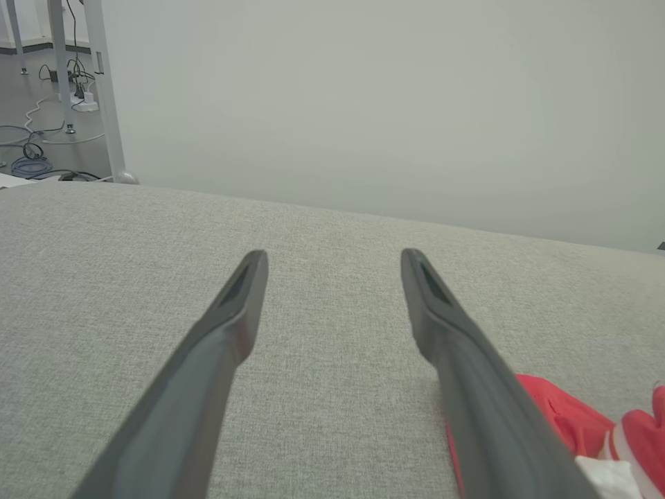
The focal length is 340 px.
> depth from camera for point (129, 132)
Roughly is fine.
0.59 m.
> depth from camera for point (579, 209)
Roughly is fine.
0.68 m.
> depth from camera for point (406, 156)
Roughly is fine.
0.61 m.
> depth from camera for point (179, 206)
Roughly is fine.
0.37 m.
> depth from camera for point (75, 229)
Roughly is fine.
0.30 m.
